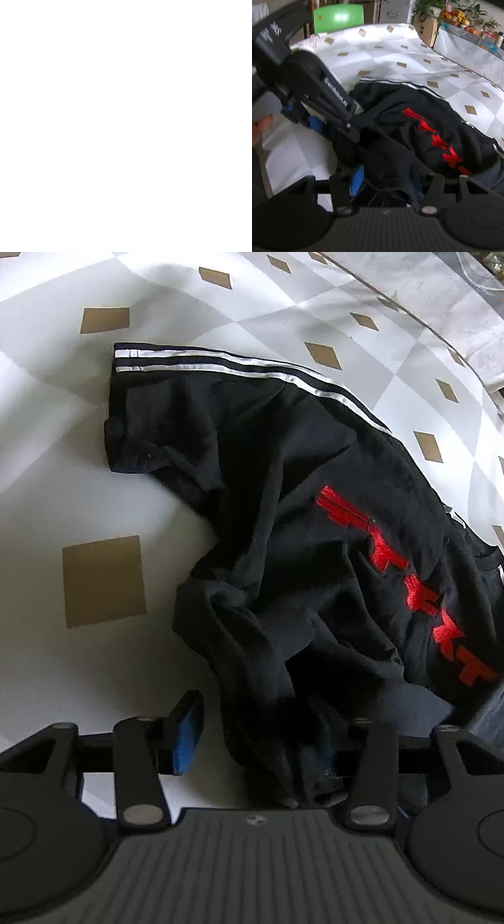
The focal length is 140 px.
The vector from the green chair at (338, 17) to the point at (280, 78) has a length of 74.3 cm.
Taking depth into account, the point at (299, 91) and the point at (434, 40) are 172.5 cm apart.
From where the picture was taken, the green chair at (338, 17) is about 59.2 cm away.
